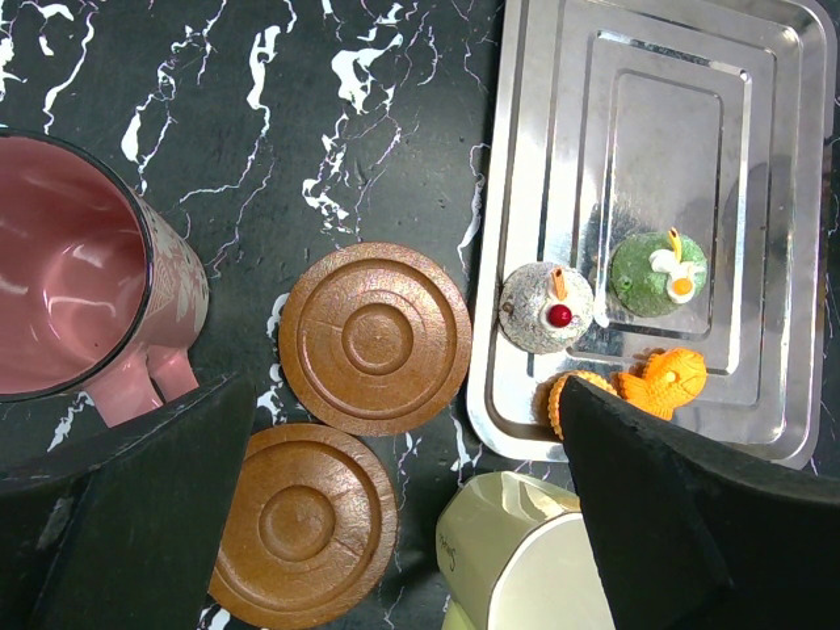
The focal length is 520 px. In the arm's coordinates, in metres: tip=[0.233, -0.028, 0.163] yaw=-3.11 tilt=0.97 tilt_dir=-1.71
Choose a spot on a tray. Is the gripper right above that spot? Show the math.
Tray: pixel (651, 114)
Spot straight below the gripper: (348, 371)
Offset right in the picture ≈ 0.205 m
Offset up in the picture ≈ 0.174 m
Picture right, in the arm's axes = (cos(yaw), sin(yaw)) = (cos(-3.11), sin(-3.11)) = (-1.000, -0.032)
Picture up, in the arm's axes = (-sin(yaw), cos(yaw)) = (0.032, -1.000)
Move = offset right × picture right + offset up × picture up = 0.205 × (-1.000, -0.032) + 0.174 × (0.032, -1.000) = (-0.199, -0.181) m
Goal = tip + move = (0.233, -0.028) + (-0.199, -0.181) = (0.034, -0.209) m
Distance to move = √((-0.199)² + (-0.181)²) = 0.269 m
Lined up (within 0.02 m)? 0.269 ≥ 0.02, so no
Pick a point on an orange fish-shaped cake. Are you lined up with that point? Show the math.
Orange fish-shaped cake: pixel (672, 381)
Spot straight below the gripper: (348, 371)
Offset right in the picture ≈ 0.201 m
Offset up in the picture ≈ -0.007 m
Picture right, in the arm's axes = (cos(yaw), sin(yaw)) = (cos(-3.11), sin(-3.11)) = (-1.000, -0.032)
Picture up, in the arm's axes = (-sin(yaw), cos(yaw)) = (0.032, -1.000)
Move = offset right × picture right + offset up × picture up = 0.201 × (-1.000, -0.032) + (-0.007) × (0.032, -1.000) = (-0.201, 0.001) m
Goal = tip + move = (0.233, -0.028) + (-0.201, 0.001) = (0.032, -0.027) m
Distance to move = √((-0.201)² + 0.001²) = 0.201 m
Lined up (within 0.02 m)? 0.201 ≥ 0.02, so no
